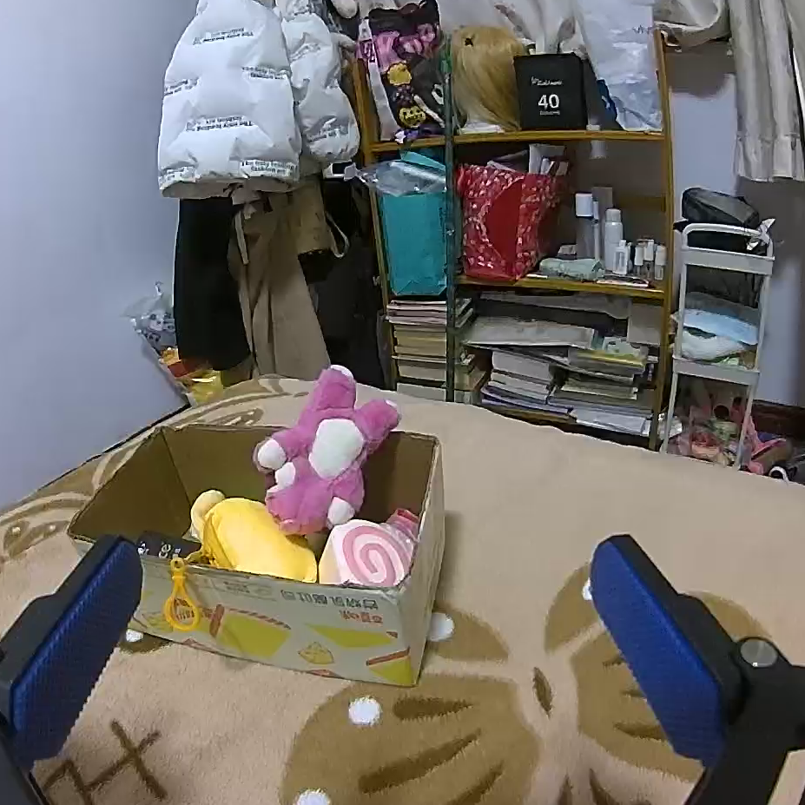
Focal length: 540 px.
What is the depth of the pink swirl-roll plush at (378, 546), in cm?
35.0
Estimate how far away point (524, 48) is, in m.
0.977
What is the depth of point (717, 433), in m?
1.052
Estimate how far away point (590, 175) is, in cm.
117.4
